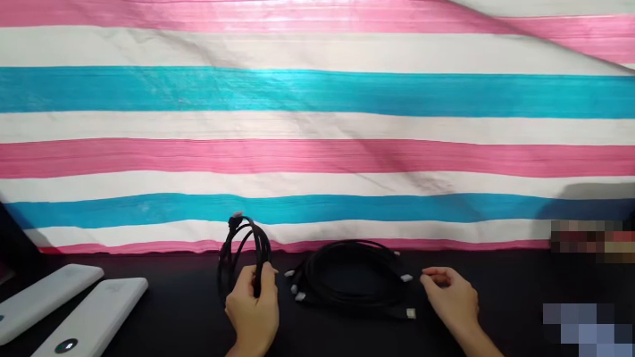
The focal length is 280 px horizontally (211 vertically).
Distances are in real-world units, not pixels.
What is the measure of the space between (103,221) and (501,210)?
0.728m

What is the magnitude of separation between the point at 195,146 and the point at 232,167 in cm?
6.8

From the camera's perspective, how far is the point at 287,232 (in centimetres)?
53.1

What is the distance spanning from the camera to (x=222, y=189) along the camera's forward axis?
1.573 feet

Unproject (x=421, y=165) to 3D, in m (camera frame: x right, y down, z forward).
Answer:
(0.170, -0.029, 0.459)

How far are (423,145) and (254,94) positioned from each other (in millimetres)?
273

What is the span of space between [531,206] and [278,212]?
1.521ft

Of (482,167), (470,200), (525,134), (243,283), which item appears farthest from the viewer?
(470,200)

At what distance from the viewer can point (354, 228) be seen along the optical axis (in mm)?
536

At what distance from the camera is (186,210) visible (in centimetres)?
51.4

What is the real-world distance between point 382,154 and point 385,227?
0.194 meters

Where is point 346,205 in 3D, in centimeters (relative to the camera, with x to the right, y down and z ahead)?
(5.3, 6.4, 51.0)

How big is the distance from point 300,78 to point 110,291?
1.627 ft

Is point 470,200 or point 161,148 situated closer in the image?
point 161,148

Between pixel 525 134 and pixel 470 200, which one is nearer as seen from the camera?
pixel 525 134

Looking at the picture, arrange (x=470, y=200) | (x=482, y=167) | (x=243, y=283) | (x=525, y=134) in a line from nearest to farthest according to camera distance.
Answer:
1. (x=243, y=283)
2. (x=525, y=134)
3. (x=482, y=167)
4. (x=470, y=200)

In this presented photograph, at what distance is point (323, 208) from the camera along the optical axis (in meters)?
0.514

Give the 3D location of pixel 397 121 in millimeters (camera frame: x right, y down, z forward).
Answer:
(119, -113, 418)

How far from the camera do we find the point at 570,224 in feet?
1.804

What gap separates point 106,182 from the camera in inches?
18.57

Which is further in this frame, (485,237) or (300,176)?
(485,237)

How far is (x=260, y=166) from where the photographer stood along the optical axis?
455mm

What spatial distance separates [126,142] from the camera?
0.431 meters
